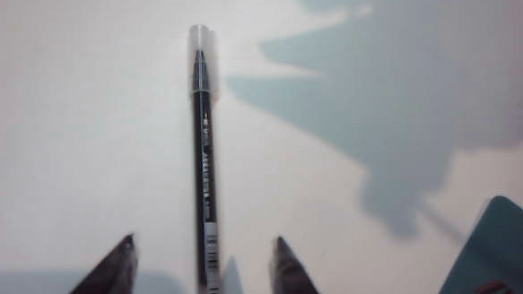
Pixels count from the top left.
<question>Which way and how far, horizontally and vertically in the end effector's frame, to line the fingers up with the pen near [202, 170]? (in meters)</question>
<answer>It's 0.007 meters left and 0.024 meters down in the gripper's frame.</answer>
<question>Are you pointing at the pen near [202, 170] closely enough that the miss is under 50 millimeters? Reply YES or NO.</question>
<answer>YES.</answer>
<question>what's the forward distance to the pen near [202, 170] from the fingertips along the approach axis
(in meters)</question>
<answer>Something like 0.058 meters.</answer>
